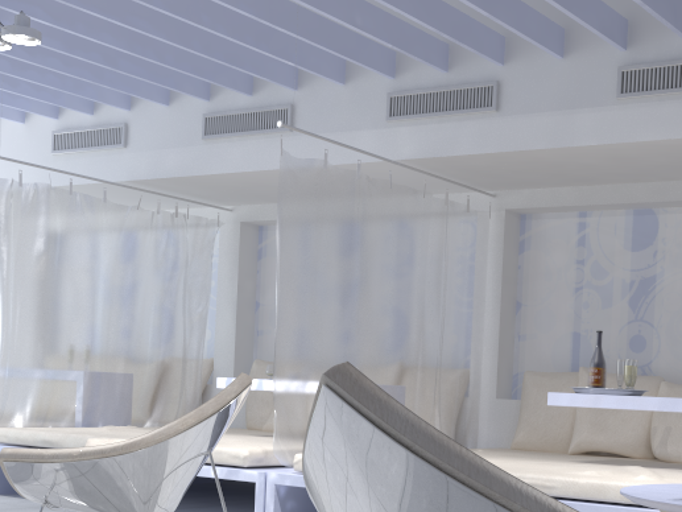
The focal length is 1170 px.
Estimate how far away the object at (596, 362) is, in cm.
585.3
